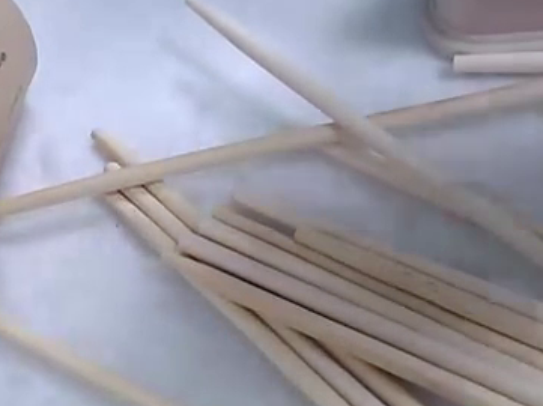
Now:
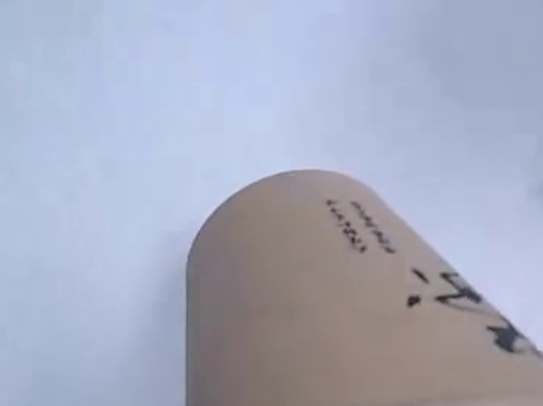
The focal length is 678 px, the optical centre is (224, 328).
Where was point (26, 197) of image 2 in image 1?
out of view
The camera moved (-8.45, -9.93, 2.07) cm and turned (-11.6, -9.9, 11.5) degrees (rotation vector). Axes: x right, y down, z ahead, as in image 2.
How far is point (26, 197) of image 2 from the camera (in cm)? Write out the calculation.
Same point in image 1: out of view, so can't triangulate
Estimated depth ≈ 26.3 cm
